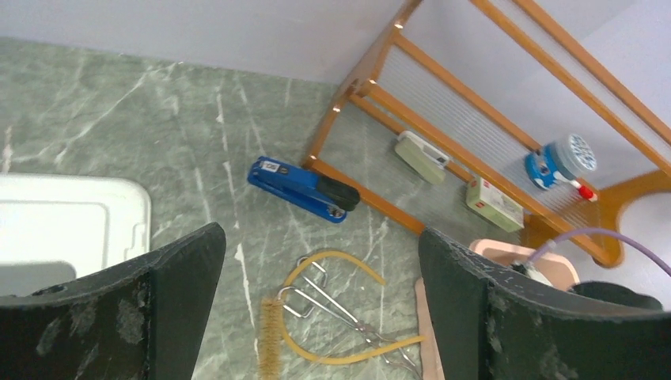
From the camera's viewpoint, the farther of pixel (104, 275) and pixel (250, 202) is pixel (250, 202).
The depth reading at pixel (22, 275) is 30 cm.
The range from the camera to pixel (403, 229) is 56 cm.
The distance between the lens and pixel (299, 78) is 58 cm.
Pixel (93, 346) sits 7 cm from the camera.
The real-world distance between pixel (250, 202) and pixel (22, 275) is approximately 23 cm.
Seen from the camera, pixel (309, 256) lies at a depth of 45 cm.
